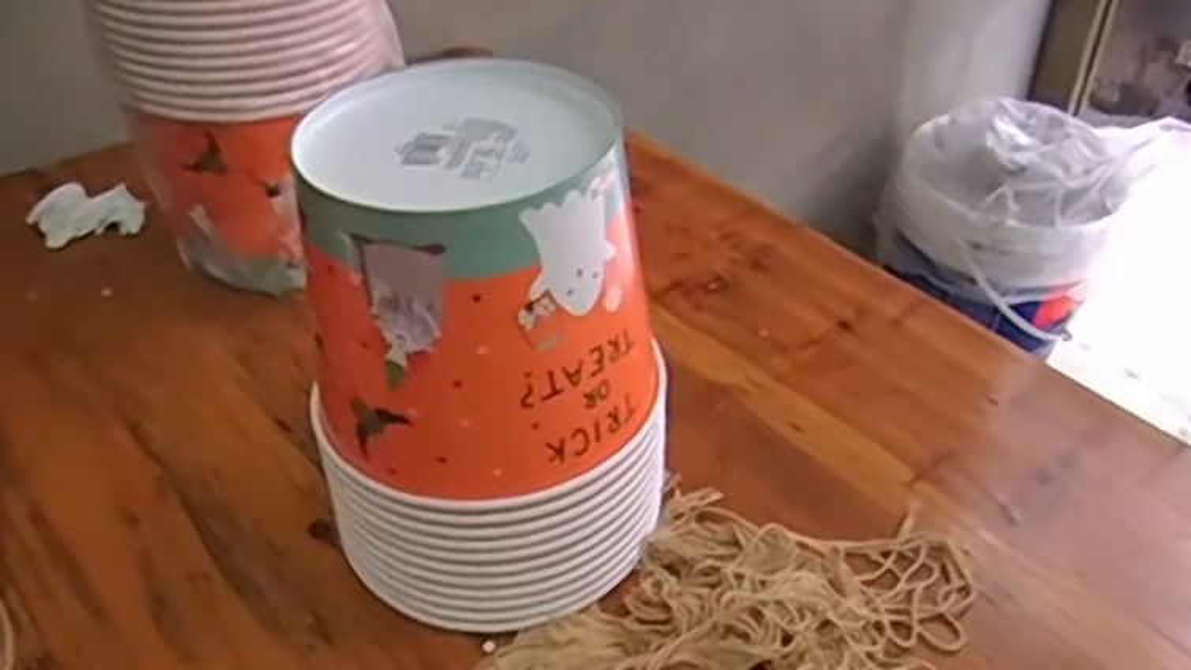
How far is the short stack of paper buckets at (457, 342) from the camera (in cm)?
47.5
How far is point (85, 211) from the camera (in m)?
0.745
